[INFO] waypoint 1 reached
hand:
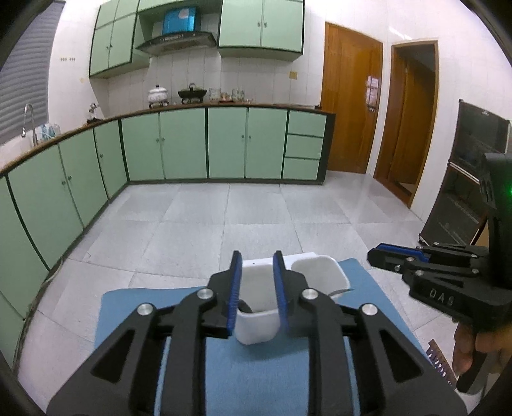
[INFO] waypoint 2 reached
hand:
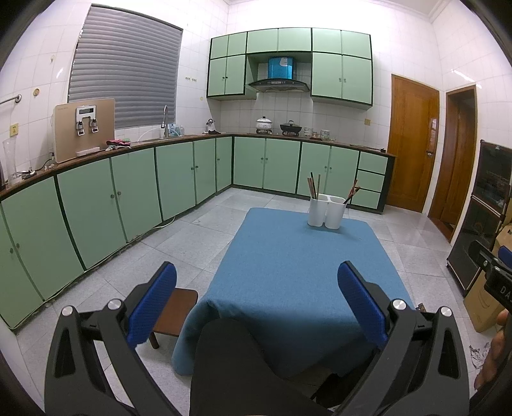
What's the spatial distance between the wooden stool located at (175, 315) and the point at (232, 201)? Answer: 182.2cm
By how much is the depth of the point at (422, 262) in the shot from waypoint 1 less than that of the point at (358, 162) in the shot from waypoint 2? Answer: 200.4cm
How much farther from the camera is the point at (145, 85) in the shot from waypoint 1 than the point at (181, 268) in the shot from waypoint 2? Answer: 51.3cm
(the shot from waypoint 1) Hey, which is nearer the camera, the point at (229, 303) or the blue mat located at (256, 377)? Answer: The point at (229, 303)
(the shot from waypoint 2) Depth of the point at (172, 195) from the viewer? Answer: 173.5cm
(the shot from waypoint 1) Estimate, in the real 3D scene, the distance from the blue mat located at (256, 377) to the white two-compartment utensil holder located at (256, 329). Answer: 9.2cm
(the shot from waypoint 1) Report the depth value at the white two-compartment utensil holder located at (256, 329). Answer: 21.3cm
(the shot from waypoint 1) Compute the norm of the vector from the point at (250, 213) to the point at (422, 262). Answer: 141.8cm
